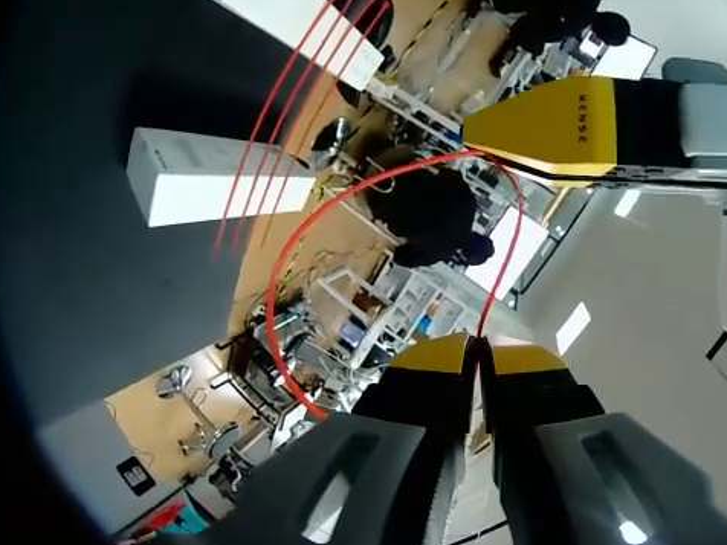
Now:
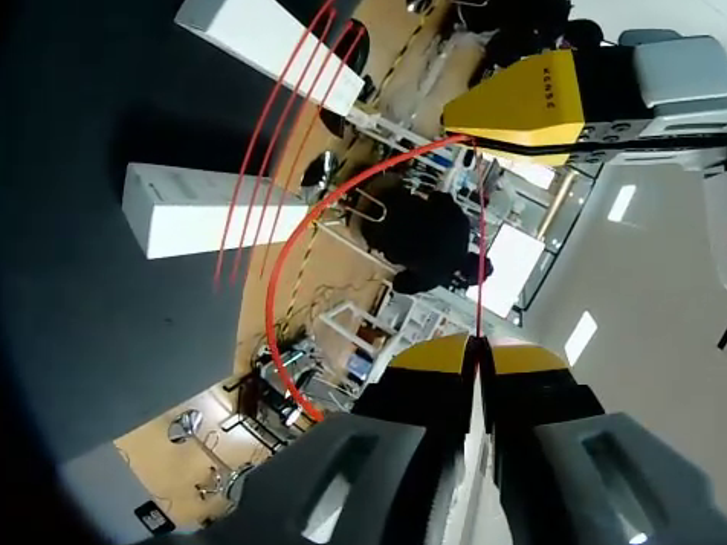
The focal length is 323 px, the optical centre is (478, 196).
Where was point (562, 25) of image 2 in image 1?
[590, 15]
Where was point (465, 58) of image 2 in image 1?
[489, 37]
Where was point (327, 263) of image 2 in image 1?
[330, 229]
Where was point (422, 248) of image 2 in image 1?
[426, 223]
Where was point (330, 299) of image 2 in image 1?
[330, 265]
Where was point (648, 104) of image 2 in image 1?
[686, 153]
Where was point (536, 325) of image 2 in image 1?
[531, 309]
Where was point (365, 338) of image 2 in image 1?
[360, 305]
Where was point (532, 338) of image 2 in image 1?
[526, 323]
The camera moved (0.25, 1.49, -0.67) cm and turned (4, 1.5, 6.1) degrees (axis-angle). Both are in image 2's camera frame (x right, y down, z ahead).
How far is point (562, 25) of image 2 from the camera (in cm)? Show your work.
In image 1: (590, 15)
Lens distortion: too large to triangulate
Depth ≈ 149.8 cm
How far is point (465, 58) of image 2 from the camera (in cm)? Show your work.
In image 1: (489, 37)
Lens distortion: too large to triangulate
Depth ≈ 323.7 cm
